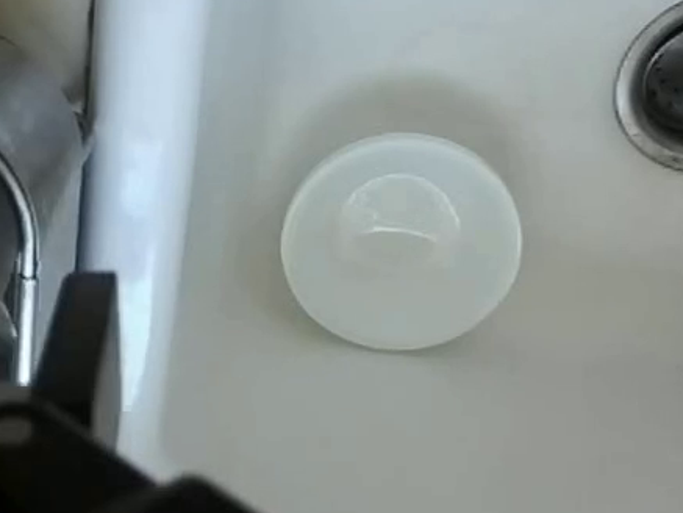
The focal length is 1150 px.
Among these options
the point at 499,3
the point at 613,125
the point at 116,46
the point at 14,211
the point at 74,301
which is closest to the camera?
the point at 74,301

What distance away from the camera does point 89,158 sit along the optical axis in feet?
1.523

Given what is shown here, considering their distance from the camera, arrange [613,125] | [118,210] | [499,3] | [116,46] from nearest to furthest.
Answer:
1. [116,46]
2. [118,210]
3. [499,3]
4. [613,125]

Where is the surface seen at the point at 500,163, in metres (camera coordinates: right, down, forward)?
(0.091, -0.055, 0.680)

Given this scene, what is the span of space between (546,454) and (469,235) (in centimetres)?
16.2

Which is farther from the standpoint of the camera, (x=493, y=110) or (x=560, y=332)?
(x=560, y=332)

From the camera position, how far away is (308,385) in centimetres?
71.7

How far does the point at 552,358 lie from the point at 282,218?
19.7cm

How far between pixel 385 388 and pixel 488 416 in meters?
0.067

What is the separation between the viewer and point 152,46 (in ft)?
1.442

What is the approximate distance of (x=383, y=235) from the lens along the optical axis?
2.189 feet

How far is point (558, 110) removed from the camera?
0.667 m

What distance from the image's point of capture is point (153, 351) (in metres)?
0.521

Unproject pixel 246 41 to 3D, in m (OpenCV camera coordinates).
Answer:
(-0.050, -0.113, 0.597)

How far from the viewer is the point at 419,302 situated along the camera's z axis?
684 millimetres

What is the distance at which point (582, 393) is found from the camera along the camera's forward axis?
0.737 metres

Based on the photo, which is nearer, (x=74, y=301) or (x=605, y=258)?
(x=74, y=301)

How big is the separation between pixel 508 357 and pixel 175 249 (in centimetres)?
29.3

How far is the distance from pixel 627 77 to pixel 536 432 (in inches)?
8.90

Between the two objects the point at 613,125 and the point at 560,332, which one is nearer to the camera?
the point at 613,125

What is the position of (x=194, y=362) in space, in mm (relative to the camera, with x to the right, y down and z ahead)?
(-90, 64, 696)

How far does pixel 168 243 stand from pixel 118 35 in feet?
0.321

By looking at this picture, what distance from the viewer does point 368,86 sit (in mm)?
646
